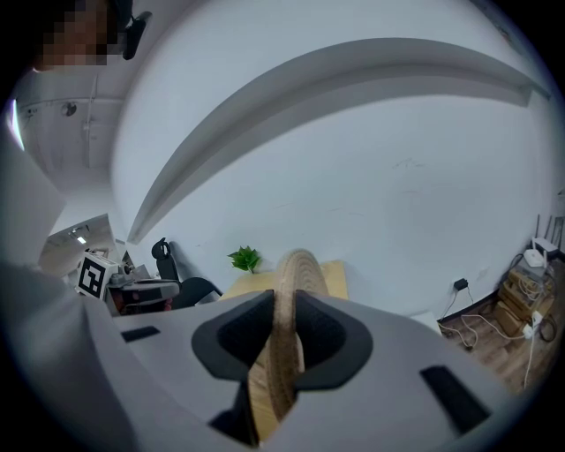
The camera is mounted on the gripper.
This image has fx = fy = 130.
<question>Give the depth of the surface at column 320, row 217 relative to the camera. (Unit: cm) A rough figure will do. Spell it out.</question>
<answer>fifty-four centimetres</answer>
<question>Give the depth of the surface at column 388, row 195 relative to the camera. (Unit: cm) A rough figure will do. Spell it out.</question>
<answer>forty-three centimetres</answer>
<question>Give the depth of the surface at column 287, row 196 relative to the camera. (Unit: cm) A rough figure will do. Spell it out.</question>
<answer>fifty-six centimetres</answer>
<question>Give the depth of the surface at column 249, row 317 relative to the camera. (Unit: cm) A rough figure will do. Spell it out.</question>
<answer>seven centimetres</answer>
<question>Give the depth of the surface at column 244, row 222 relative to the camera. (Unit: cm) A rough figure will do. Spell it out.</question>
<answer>sixty-eight centimetres</answer>
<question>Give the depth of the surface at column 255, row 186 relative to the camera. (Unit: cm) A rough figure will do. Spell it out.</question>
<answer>fifty-nine centimetres</answer>
